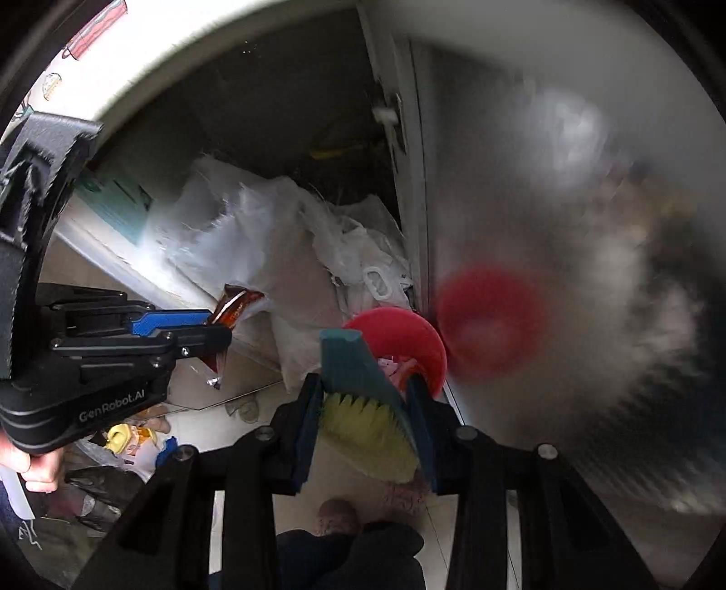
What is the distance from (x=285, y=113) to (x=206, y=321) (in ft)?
1.143

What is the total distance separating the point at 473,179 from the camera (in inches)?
5.86

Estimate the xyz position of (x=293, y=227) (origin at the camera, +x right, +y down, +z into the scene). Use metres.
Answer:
(-0.094, -0.107, 0.346)

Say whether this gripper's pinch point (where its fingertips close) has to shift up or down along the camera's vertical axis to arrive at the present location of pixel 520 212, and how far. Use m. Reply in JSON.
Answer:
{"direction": "up", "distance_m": 0.085}

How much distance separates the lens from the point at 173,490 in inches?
1.84

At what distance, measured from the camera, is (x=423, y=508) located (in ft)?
1.766

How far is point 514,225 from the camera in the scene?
5.11 inches

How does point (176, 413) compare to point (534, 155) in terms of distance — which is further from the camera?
point (176, 413)

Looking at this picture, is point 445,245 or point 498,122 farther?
point 445,245

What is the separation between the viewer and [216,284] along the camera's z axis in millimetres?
355

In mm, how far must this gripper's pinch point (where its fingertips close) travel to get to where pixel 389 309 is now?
378

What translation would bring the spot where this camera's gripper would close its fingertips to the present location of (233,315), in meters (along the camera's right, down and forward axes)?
(-0.080, -0.032, 0.024)

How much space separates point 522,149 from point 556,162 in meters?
0.019

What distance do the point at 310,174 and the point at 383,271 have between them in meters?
0.216

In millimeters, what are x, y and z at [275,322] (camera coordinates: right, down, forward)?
(-211, 32, 629)

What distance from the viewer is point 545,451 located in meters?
0.061

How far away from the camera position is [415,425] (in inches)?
3.75

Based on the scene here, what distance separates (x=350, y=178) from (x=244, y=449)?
0.439 metres

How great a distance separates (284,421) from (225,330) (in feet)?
0.280

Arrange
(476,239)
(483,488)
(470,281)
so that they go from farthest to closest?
(470,281), (476,239), (483,488)

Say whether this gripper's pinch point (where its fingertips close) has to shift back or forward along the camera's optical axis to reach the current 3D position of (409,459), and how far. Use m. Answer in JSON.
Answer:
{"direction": "back", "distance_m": 0.022}

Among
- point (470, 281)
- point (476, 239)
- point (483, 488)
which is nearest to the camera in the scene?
point (483, 488)

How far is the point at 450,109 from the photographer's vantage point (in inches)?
4.83

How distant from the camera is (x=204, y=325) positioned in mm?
140

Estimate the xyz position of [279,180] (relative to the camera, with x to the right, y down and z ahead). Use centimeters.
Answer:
(-10.6, -15.9, 30.6)

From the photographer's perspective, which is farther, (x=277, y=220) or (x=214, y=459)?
(x=277, y=220)

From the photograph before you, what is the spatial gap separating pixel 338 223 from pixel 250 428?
63.7 centimetres
